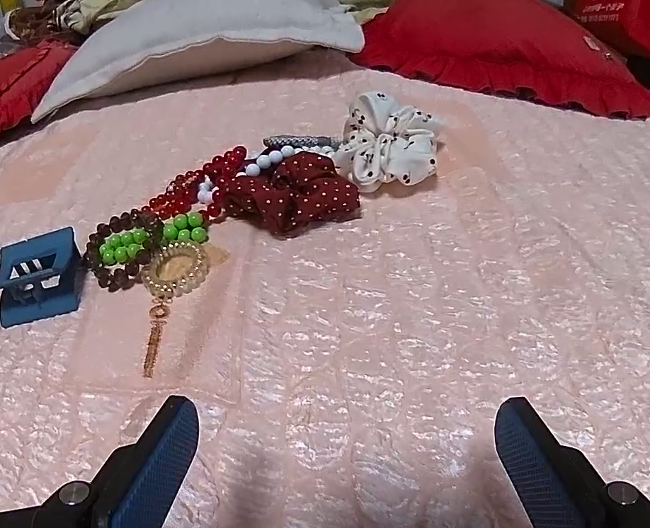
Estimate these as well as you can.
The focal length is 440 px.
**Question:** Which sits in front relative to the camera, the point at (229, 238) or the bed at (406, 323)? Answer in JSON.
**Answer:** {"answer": "bed at (406, 323)"}

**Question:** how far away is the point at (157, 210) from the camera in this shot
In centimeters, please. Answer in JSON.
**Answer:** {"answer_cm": 29.6}

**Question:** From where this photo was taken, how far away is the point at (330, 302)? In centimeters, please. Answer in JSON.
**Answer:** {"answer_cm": 22.7}

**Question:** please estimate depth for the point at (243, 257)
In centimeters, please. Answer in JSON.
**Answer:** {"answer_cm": 25.6}

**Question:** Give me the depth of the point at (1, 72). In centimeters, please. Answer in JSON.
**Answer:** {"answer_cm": 47.6}

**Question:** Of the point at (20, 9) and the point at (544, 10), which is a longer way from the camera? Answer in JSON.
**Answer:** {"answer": "point at (20, 9)"}

